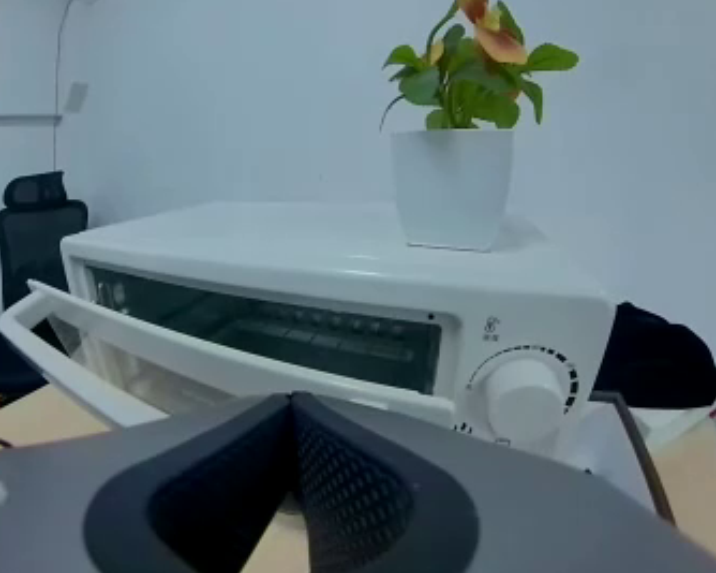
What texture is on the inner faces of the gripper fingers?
A grid of small raised bumps
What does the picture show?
A gripper is in front of a white toaster oven with its door partly open and a potted plant on top.
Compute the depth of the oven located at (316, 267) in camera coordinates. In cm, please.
16.8 centimetres
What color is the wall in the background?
White, with a bluish tint
